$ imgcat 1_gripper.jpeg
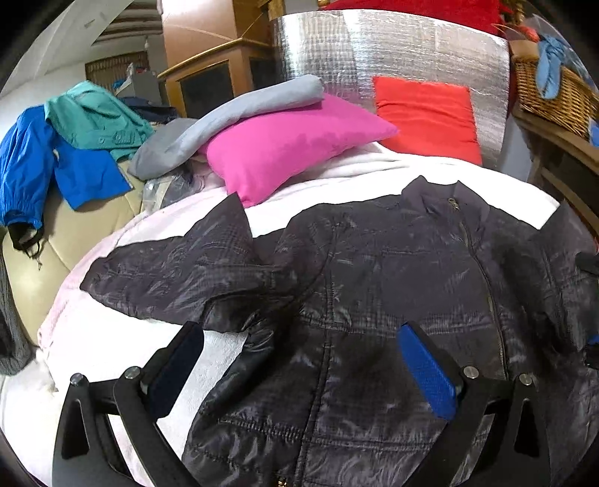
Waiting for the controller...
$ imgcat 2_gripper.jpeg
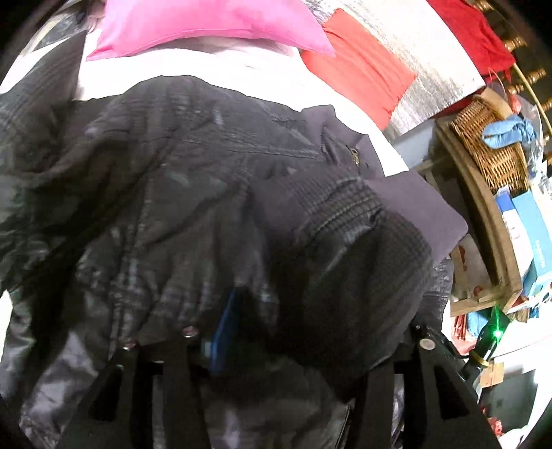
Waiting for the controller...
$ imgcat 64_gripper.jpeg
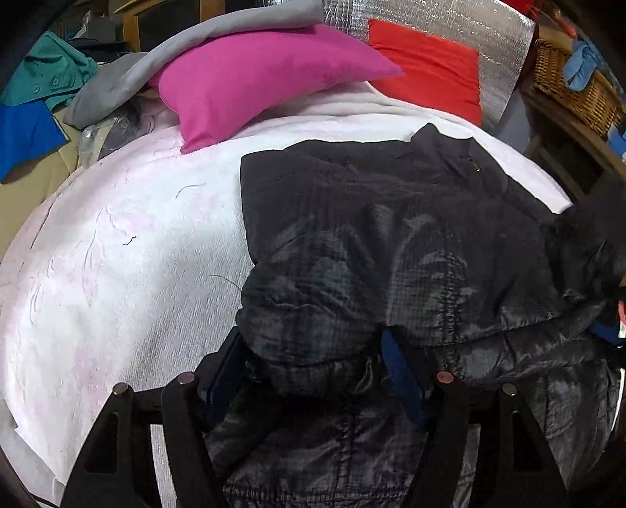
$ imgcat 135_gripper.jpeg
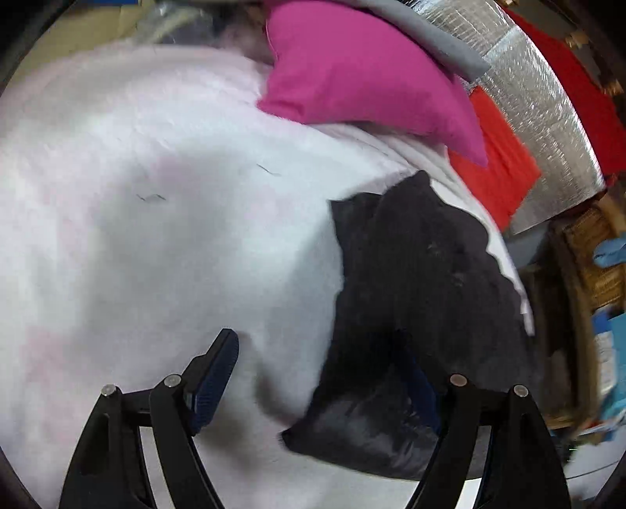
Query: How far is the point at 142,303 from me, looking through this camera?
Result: Approximately 0.084 metres.
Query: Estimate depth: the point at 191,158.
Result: The depth is 0.118 metres.
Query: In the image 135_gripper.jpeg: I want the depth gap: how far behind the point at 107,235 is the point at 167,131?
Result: 0.034 metres.
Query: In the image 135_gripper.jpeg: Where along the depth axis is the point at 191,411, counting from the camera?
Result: Around 0.060 metres.
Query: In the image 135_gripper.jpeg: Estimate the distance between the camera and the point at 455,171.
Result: Estimated at 0.528 metres.
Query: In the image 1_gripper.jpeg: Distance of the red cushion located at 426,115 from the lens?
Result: Its depth is about 0.604 metres.
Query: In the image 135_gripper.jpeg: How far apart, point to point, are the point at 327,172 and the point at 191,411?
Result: About 0.174 metres.
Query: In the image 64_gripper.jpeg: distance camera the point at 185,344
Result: I'd say 0.140 metres.
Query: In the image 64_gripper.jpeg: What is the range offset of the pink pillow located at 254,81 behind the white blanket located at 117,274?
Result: 0.076 metres behind.
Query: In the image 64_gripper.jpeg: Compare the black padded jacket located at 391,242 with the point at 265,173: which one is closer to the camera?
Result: The black padded jacket located at 391,242, I think.
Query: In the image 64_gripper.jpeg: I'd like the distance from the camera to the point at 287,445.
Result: I'd say 0.092 metres.
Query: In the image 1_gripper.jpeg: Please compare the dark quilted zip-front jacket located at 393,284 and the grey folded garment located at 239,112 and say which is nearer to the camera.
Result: The dark quilted zip-front jacket is nearer.
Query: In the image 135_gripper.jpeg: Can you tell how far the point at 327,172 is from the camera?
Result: I'd say 0.176 metres.
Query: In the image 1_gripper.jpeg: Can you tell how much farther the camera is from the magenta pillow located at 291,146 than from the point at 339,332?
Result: by 0.194 metres
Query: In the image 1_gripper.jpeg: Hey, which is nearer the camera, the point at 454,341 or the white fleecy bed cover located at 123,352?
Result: The point at 454,341 is closer to the camera.
